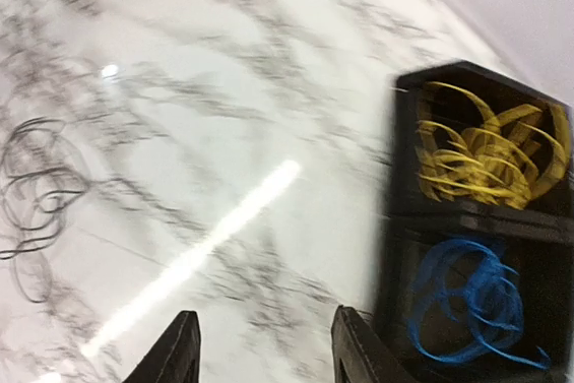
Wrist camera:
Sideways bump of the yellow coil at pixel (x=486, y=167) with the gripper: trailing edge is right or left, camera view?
Left.
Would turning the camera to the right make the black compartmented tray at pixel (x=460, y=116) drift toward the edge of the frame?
No.
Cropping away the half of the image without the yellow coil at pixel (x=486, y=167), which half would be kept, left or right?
Right.
